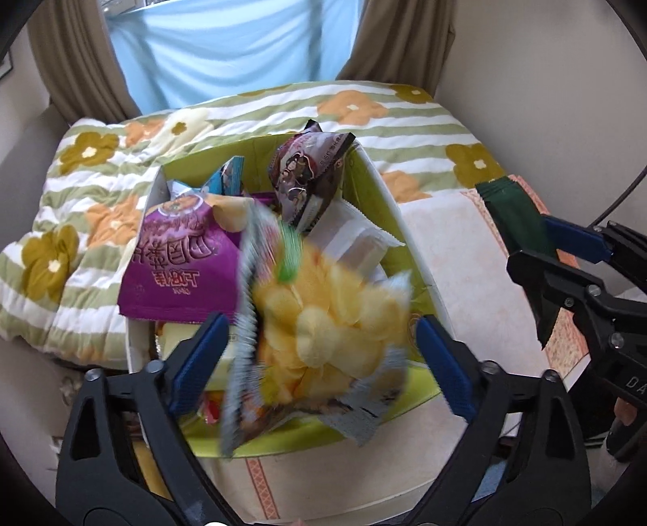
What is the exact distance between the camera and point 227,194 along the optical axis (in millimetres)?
196

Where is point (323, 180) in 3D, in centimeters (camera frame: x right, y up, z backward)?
(-0.1, 5.2, -18.4)

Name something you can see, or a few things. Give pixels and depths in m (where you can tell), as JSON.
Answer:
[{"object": "lime-green cardboard box", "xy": [400, 228], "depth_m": 0.188}, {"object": "yellow crisp bag", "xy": [323, 331]}]

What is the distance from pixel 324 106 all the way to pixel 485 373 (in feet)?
2.946

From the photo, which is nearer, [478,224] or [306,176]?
[306,176]

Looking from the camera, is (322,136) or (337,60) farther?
(337,60)

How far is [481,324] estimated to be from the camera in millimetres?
256

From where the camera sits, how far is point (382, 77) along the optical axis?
97.8 centimetres

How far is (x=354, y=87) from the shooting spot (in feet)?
2.812

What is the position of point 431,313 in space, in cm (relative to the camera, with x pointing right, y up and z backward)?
(7.7, -4.6, -16.3)

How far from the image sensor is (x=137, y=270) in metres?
0.121

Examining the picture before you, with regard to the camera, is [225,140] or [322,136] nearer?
[322,136]

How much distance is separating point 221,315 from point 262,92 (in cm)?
97.1

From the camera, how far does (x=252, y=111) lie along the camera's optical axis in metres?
0.744

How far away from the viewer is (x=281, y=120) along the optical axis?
729 millimetres

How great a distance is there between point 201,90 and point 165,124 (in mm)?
291

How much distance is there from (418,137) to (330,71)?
1.967 feet

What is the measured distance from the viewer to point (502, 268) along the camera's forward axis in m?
0.303
